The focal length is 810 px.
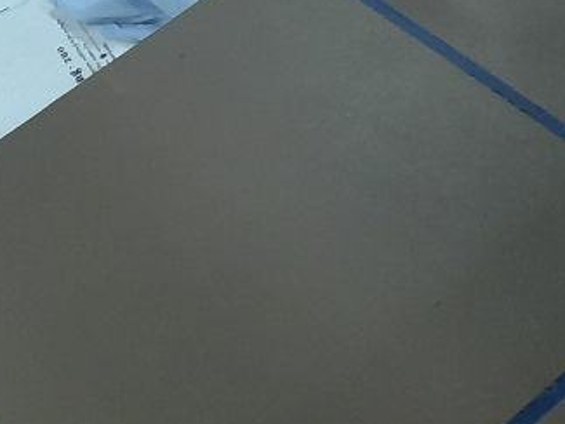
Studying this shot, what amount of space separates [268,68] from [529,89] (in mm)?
180

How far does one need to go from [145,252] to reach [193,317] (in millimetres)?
61

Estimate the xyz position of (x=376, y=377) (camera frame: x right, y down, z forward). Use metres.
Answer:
(0.053, 0.095, 0.466)

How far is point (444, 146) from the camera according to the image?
1.794 ft

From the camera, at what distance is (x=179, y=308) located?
50.5cm

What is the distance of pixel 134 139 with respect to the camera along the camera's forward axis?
1.917ft

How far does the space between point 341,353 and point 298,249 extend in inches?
3.01

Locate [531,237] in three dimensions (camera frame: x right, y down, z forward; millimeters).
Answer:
(148, 16, 504)

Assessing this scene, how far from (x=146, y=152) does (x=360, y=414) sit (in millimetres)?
243

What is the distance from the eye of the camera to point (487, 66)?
22.80 inches

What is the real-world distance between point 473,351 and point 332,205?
5.09 inches

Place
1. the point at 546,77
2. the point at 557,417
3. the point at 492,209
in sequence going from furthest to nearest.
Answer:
the point at 546,77
the point at 492,209
the point at 557,417

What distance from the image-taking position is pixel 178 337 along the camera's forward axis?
49.5cm

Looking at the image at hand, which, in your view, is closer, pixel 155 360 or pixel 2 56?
pixel 155 360

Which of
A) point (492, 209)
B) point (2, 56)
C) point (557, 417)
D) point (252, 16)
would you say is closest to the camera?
point (557, 417)

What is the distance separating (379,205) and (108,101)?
22.4 centimetres

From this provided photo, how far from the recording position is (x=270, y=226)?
1.738ft

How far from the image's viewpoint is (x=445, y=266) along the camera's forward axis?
0.500 meters

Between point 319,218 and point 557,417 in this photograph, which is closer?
point 557,417

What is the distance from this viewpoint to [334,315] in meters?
0.491

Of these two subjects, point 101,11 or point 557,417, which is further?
point 101,11

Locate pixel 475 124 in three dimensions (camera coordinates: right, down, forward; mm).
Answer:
(126, -58, 554)

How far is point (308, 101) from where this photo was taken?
0.583 meters
